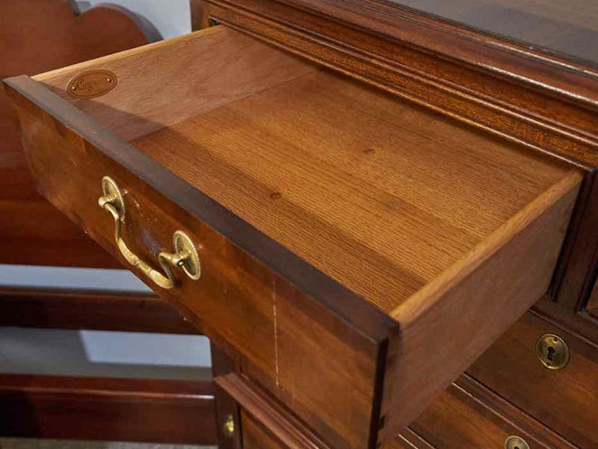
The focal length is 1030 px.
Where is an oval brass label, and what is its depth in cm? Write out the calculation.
Position in the image: (92, 83)
Endpoints: (68, 89), (116, 78)
Size in pixels = √((116 − 68)² + (89 − 78)²) = 49 px
True size ≈ 4.5 cm
Distance from the camera = focal length × true size ÷ size in pixels = 1030 × 4.5 ÷ 49 = 94.6 cm
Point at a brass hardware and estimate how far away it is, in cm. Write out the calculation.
Position in the image: (164, 257)
Endpoints: (100, 197), (197, 279)
Size in pixels = √((197 − 100)² + (279 − 197)²) = 127 px
True size ≈ 10.1 cm
Distance from the camera = focal length × true size ÷ size in pixels = 1030 × 10.1 ÷ 127 = 81.9 cm
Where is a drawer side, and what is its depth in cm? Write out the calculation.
Position in the image: (475, 300)
Endpoints: (381, 433), (581, 173)
Size in pixels = √((581 − 381)² + (433 − 173)²) = 328 px
True size ≈ 23.7 cm
Distance from the camera = focal length × true size ÷ size in pixels = 1030 × 23.7 ÷ 328 = 74.4 cm
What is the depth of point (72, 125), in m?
0.822
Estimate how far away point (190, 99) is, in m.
0.972
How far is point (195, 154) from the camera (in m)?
0.914
